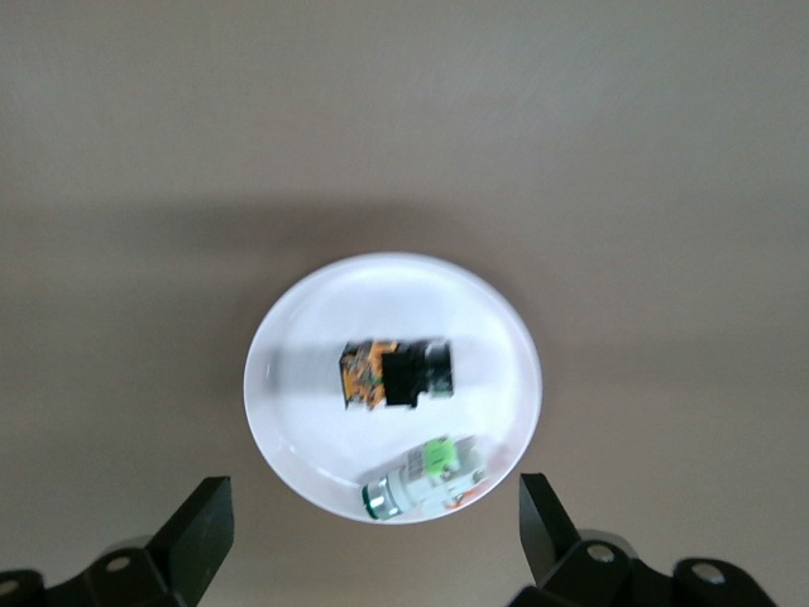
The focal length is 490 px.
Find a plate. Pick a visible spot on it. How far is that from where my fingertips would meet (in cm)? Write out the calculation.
Where the fingertips would meet: at (375, 483), depth: about 16.4 cm
Plate: at (310, 405), depth: about 31.9 cm
Ahead = object depth - fingertip depth = 31.9 - 16.4 = 15.5 cm
Right of the fingertips: about -5.2 cm
Down from the fingertips: about 0.5 cm
Straight-line distance = sqrt(ahead^2 + right^2 + down^2) = sqrt(15.5^2 + (-5.2)^2 + 0.5^2) = 16.4 cm
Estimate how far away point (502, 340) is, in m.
0.306
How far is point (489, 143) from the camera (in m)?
0.279
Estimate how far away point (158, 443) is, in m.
0.332
